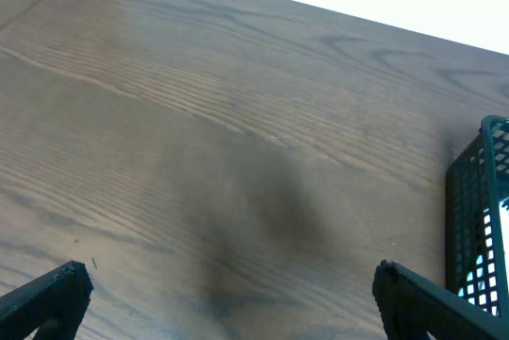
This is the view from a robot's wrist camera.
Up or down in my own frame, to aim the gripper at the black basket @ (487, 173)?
You'd move down.

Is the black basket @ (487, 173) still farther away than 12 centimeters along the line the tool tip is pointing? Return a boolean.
true

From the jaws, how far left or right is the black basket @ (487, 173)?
Looks like 26.3 centimeters right.

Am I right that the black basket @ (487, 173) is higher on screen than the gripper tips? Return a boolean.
True.

